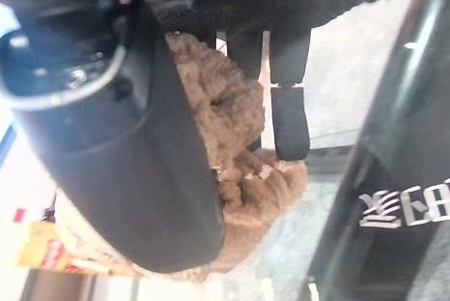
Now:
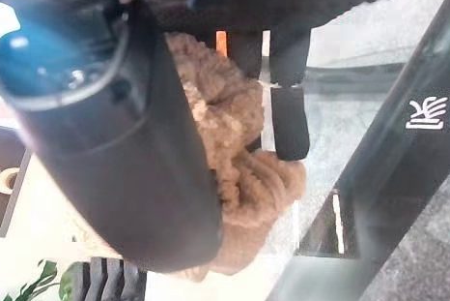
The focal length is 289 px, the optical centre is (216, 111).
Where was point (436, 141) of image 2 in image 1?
[396, 243]
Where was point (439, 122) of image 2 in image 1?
[394, 220]
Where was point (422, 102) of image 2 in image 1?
[373, 196]
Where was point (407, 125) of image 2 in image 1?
[362, 223]
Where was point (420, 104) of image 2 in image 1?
[372, 198]
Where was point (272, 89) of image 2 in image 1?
moved
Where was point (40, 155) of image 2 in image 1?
on the gripper
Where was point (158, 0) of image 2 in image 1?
on the gripper
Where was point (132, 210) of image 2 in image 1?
on the gripper
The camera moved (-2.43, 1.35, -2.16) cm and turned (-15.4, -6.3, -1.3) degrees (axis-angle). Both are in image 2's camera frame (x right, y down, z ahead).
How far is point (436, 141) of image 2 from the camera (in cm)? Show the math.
In image 1: (396, 243)
Lens distortion: small
Without the rotation = (396, 243) rotated by (15.4, 6.3, 1.3) degrees = (423, 168)
Disparity in y = 168 - 141 = 27 px
Pixels from centre = 168 - 111 = 57 px
Depth = (focal length * move down - pixels from centre * move ahead) / disparity = (289 * 1.35 - 57 * (-2.16)) / 27 = (390.15 - (-123.12)) / 27 = 513.27 / 27 = 19.0 cm
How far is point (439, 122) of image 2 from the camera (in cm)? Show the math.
In image 1: (394, 220)
Lens distortion: small
Without the rotation = (394, 220) rotated by (15.4, 6.3, 1.3) degrees = (426, 147)
Disparity in y = 147 - 122 = 25 px
Pixels from centre = 147 - 111 = 36 px
Depth = (focal length * move down - pixels from centre * move ahead) / disparity = (289 * 1.35 - 36 * (-2.16)) / 25 = (390.15 - (-77.76)) / 25 = 467.91 / 25 = 18.7 cm
